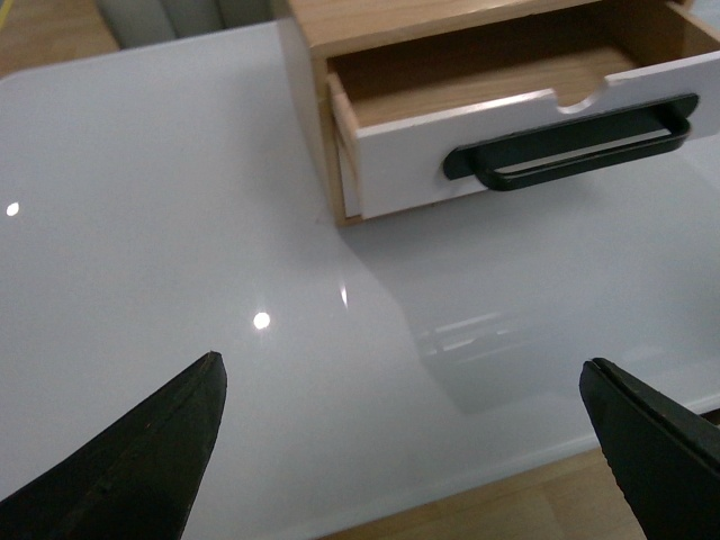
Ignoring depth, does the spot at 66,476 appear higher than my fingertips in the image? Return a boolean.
false
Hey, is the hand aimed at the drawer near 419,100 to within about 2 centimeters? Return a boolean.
false
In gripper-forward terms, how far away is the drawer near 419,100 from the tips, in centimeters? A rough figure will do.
around 34 centimeters
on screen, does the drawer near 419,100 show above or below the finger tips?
above
